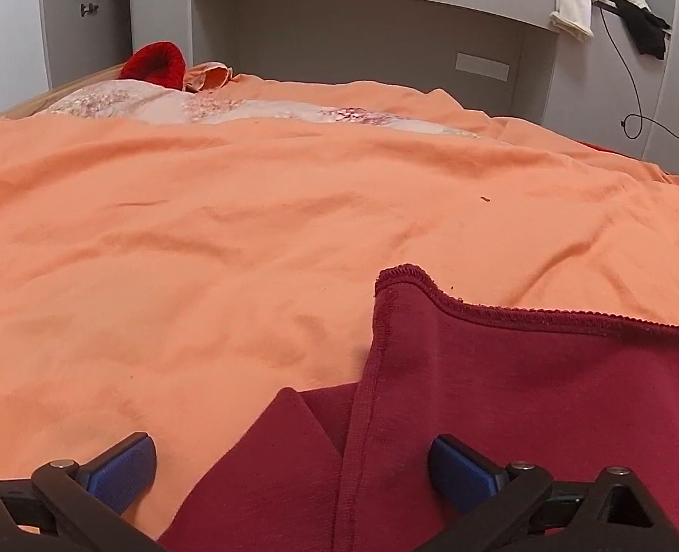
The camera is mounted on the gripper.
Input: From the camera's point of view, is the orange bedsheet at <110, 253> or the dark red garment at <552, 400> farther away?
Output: the orange bedsheet
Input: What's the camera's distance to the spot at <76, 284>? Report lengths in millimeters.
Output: about 220 mm
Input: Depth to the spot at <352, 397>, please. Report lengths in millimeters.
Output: about 166 mm
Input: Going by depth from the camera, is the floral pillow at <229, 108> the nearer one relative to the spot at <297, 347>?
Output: no
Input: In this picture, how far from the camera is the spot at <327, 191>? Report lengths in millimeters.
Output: about 319 mm
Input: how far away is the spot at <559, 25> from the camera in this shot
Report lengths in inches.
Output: about 49.1 in
